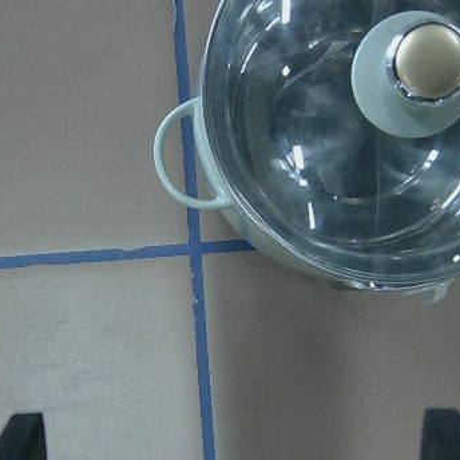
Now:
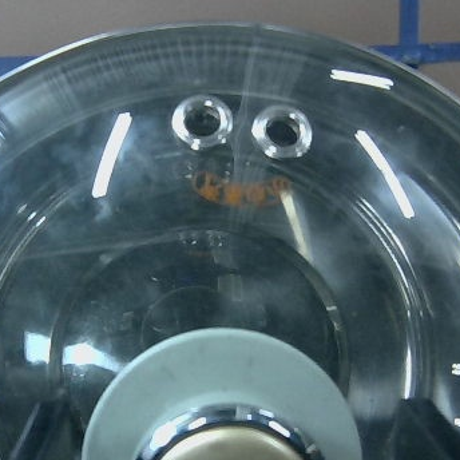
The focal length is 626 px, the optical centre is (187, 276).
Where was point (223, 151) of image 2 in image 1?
out of view
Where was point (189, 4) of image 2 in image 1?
out of view
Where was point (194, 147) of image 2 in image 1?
out of view
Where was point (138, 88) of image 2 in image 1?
out of view
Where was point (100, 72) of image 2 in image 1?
out of view
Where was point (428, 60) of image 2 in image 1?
out of view
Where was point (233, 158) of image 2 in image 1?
out of view
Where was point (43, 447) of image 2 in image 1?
on the gripper
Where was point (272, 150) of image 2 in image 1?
out of view
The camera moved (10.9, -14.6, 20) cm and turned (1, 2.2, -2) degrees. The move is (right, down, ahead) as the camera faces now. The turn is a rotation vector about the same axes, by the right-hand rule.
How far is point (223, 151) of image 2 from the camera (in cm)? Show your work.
In image 1: out of view, so can't triangulate
Depth by eye: about 18.2 cm
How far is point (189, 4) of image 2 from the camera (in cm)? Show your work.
In image 1: out of view, so can't triangulate
Depth by eye: about 30.9 cm
